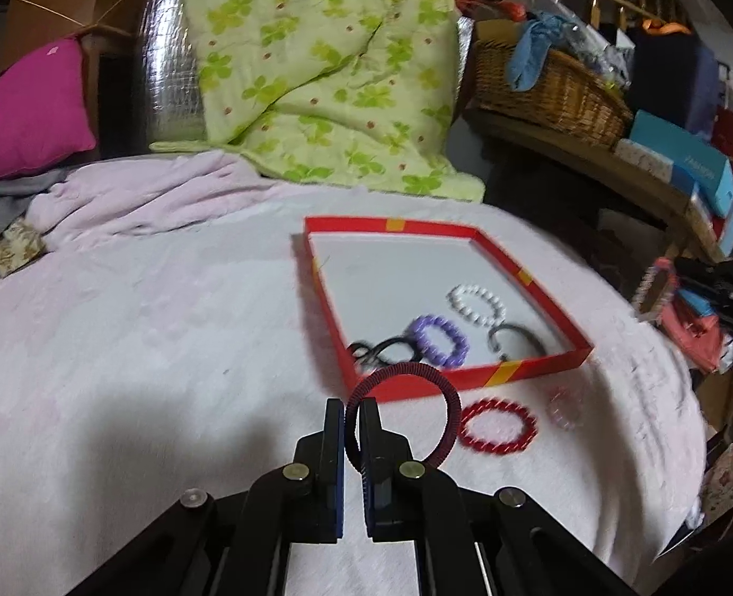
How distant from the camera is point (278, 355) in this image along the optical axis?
245 mm

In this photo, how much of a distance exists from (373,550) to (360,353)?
0.140 meters

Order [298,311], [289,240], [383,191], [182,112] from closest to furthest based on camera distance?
[298,311] < [289,240] < [383,191] < [182,112]

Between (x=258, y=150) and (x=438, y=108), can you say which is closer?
(x=258, y=150)

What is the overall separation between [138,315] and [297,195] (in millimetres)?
397

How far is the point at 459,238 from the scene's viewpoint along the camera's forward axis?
18.74 inches

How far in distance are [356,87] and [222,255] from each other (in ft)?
2.333

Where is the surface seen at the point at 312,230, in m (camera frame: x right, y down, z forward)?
(-0.068, -0.086, 0.405)

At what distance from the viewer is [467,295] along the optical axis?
13.84 inches

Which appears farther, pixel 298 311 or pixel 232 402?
pixel 298 311

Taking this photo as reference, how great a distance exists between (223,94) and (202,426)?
83.5cm

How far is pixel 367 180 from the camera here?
26.85 inches

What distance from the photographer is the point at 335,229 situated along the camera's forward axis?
414 mm

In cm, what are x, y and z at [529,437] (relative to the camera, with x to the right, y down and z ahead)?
(12.6, 10.2, 20.8)

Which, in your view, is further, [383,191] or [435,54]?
[435,54]

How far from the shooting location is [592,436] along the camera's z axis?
0.218 meters

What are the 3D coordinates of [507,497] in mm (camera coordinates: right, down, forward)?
(34, 46, 61)

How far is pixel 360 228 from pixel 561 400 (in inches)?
12.38

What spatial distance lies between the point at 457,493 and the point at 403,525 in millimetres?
15

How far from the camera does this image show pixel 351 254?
1.250ft

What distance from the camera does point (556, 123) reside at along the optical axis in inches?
23.97

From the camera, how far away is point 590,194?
0.824 metres

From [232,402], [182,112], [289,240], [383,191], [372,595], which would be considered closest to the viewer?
[372,595]
